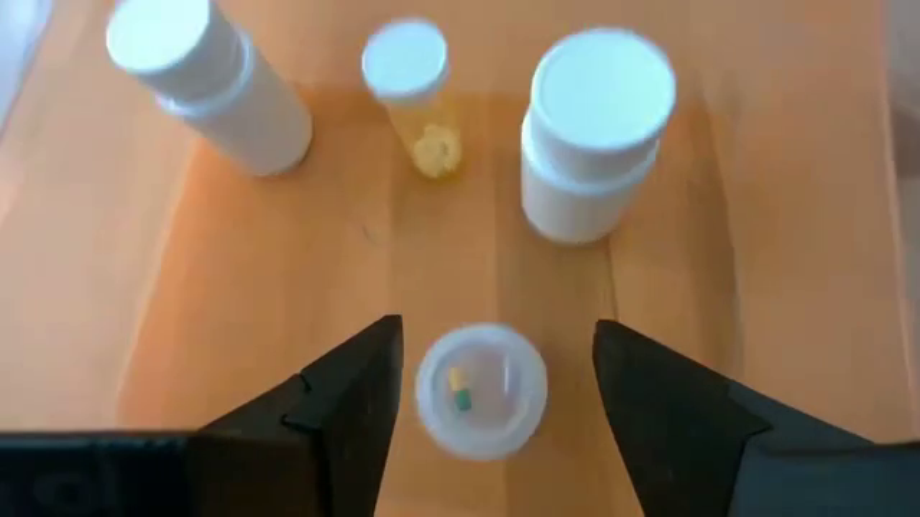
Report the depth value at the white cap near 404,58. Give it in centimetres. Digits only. 14.1
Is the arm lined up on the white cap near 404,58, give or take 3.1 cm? no
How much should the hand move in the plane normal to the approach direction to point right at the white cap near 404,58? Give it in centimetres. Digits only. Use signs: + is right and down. -2.8, -6.6
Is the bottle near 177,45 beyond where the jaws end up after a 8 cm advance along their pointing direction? no
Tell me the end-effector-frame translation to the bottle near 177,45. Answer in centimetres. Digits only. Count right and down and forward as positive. -9.8, -7.0, 5.9
